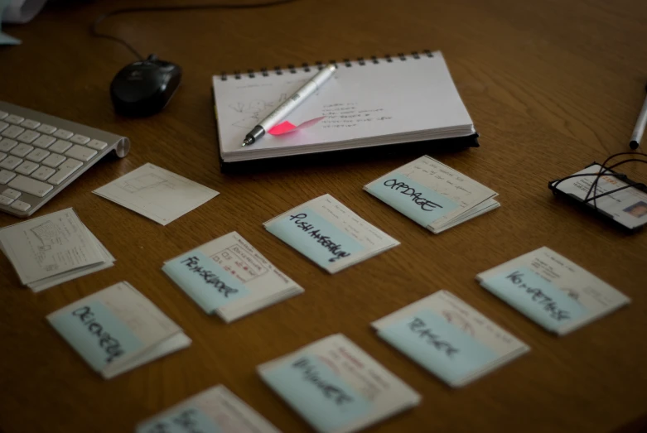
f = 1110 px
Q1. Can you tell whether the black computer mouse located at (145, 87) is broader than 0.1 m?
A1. Nope

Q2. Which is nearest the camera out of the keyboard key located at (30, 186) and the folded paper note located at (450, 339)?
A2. Pretty sure it's the folded paper note.

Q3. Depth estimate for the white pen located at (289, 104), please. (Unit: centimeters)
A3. Around 94.5 cm.

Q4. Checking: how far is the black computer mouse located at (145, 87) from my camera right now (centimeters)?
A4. The black computer mouse located at (145, 87) sits about 98.6 cm away.

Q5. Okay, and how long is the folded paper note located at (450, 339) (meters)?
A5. close to 0.102 m

